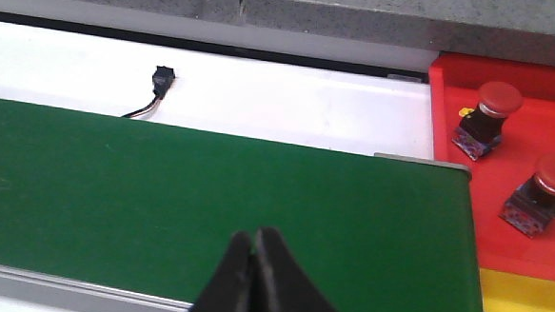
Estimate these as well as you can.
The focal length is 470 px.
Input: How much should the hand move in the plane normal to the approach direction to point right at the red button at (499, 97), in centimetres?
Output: Right: 21.6 centimetres, down: 4.2 centimetres
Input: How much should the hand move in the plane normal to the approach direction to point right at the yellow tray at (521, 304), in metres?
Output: Right: 0.213 metres, down: 0.187 metres
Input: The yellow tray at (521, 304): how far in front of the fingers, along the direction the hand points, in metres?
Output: ~0.213 metres
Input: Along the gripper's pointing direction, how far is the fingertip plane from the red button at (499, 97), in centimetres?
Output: ~31.1 centimetres
